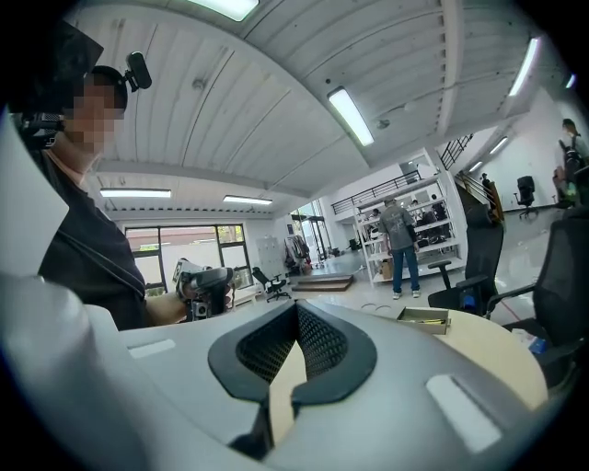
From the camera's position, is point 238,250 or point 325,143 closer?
point 325,143

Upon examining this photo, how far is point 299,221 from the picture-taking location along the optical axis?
18.273ft

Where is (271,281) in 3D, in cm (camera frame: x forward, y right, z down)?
(351.6, -67.8, 125.9)

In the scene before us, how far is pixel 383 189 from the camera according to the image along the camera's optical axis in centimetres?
746.5

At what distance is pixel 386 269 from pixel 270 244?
3.493 metres

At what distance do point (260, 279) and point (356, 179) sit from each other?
12.347ft

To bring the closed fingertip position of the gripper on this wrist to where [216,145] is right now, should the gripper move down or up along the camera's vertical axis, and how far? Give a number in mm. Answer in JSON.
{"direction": "up", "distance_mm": 1320}

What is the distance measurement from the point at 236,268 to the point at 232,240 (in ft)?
3.064

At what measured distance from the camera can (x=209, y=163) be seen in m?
1.944

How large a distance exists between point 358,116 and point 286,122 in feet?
3.072

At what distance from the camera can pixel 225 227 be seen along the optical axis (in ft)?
14.147

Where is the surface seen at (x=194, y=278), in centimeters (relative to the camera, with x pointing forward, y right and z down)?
(25.5, -22.2, 9.8)

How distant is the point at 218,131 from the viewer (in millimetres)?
1424

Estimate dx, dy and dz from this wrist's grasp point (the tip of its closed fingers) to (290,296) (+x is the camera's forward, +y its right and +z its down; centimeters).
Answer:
(350.1, -17.0, 168.5)

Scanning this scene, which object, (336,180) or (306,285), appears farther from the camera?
(306,285)

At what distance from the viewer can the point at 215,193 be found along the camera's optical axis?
9.608ft

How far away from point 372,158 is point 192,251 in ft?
17.645

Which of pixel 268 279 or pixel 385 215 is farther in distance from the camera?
pixel 268 279

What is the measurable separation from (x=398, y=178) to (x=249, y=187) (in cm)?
854.0

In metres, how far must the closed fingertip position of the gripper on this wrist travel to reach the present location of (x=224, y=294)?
0.245

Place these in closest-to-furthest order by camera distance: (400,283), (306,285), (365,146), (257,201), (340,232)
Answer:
(400,283) → (365,146) → (257,201) → (306,285) → (340,232)

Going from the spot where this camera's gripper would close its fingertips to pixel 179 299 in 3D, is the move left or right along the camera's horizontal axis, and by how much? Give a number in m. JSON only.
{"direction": "left", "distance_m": 0.267}

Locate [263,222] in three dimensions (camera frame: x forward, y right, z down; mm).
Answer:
(5113, -1242, -419)

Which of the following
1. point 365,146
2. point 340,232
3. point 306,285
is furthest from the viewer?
point 340,232

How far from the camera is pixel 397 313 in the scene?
1.673 ft

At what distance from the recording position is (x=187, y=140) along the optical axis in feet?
4.422

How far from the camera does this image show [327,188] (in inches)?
153.15
